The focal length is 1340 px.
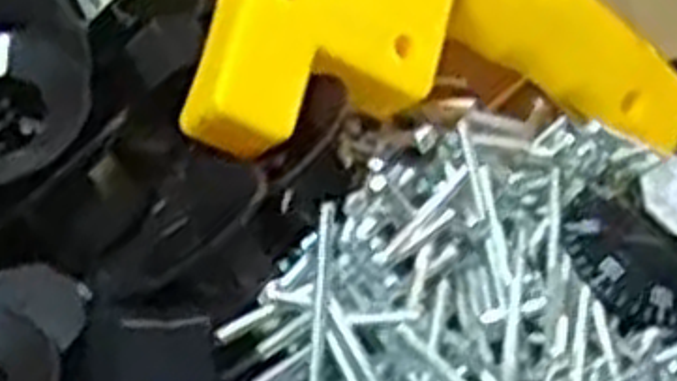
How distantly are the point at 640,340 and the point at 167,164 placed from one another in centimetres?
13.3

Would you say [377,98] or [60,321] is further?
[377,98]

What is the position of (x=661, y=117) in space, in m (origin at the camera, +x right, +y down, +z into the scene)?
(0.099, -0.022, 0.419)

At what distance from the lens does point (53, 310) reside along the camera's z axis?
0.311 metres

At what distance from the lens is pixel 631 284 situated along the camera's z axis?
345mm

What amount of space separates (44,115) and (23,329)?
0.068 m

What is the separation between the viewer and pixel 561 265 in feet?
1.155

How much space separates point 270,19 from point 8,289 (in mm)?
95

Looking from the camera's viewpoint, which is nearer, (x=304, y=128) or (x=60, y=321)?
(x=60, y=321)

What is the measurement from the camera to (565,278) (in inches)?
13.80

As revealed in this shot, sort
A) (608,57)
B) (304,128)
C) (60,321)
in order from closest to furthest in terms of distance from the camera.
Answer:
1. (60,321)
2. (304,128)
3. (608,57)

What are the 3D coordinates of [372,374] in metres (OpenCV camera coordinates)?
(0.008, 0.043, 0.311)

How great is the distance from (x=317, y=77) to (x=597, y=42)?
103 mm

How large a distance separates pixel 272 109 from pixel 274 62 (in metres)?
0.013

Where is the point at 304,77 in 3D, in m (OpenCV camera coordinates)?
(-0.009, -0.029, 0.347)

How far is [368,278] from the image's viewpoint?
0.321m

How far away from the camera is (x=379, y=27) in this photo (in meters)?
0.357

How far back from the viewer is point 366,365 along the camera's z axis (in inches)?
12.27

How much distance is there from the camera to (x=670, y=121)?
42.2cm

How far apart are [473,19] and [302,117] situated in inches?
2.77

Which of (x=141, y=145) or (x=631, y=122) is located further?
(x=631, y=122)

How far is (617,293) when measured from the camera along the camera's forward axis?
34.5cm

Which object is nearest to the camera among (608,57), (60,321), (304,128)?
(60,321)
